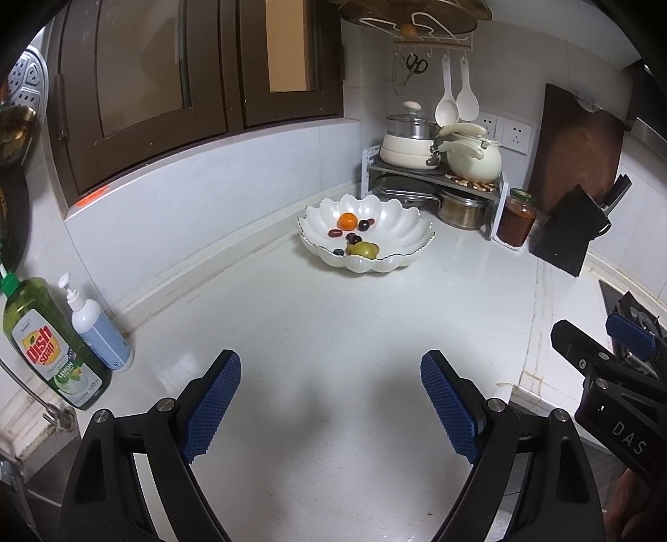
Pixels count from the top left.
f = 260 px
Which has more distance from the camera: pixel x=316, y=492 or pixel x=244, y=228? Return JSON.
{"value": "pixel x=244, y=228"}
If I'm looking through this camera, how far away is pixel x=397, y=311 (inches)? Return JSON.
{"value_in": 16.1}
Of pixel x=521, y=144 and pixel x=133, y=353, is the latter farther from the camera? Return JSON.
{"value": false}
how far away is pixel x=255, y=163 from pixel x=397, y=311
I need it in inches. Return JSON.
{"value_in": 15.8}
